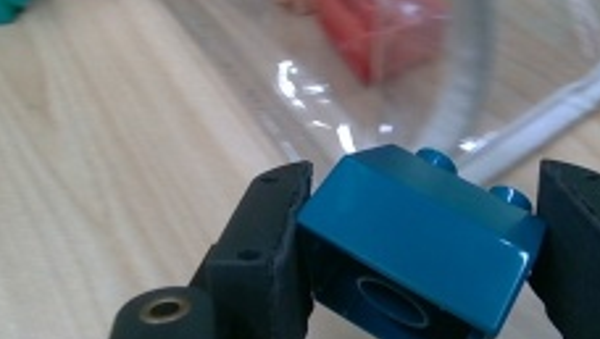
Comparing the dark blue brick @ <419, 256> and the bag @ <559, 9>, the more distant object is the bag.
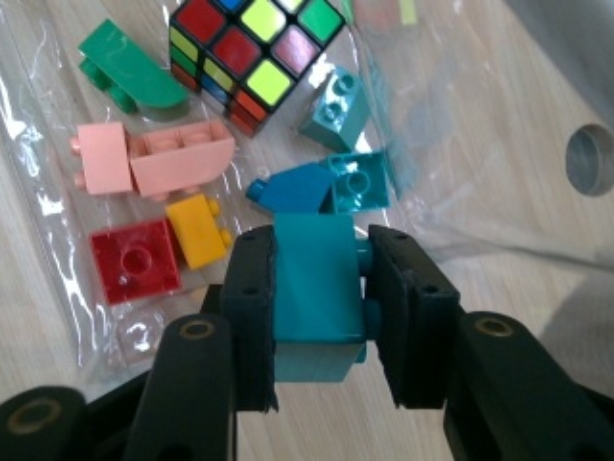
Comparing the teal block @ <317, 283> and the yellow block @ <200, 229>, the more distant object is the yellow block.
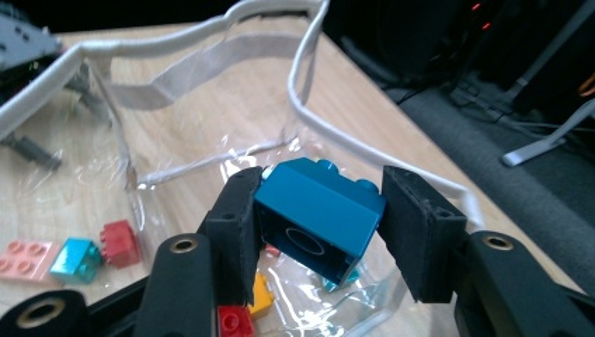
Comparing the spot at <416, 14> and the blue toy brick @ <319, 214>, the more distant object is the spot at <416, 14>.
